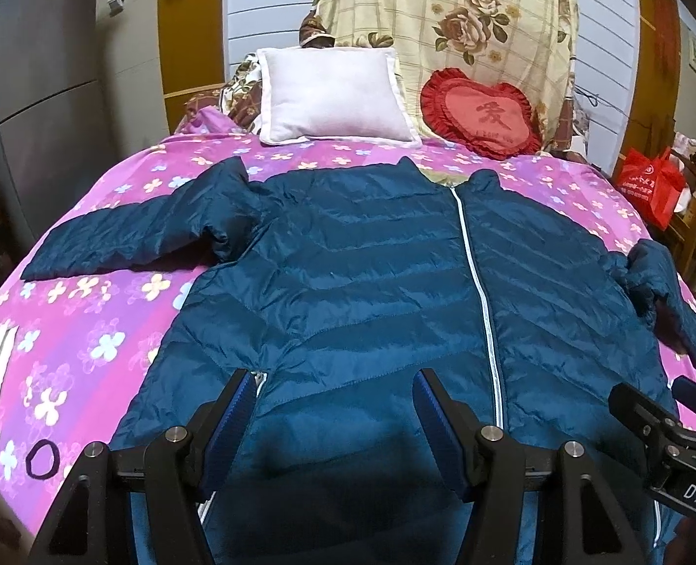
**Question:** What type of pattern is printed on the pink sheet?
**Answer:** Floral

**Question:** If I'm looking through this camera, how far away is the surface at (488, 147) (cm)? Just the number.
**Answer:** 83.0

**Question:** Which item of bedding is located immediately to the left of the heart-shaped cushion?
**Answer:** A white pillow is located to the left of the heart-shaped cushion.

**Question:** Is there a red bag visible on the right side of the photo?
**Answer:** Yes, there is.

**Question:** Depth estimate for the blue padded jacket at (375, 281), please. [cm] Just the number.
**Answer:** 27.8

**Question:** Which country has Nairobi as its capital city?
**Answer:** Kenya has Nairobi as its capital city.

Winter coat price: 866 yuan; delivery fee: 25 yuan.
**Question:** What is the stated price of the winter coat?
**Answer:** The stated price of the winter coat is 866 yuan.

